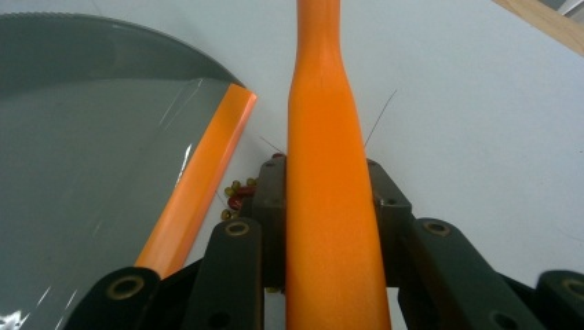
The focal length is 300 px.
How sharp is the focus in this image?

Somewhat soft, slightly blurry

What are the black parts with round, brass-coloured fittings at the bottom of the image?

The gripper's fingers or linkages

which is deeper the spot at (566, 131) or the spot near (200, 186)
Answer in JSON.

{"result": "spot at (566, 131)"}

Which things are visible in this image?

Orange handle-like object, grey round-edged object, orange strip, black gripper, small red and gold items, pale surface

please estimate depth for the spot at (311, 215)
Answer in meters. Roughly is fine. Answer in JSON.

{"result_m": 0.08}

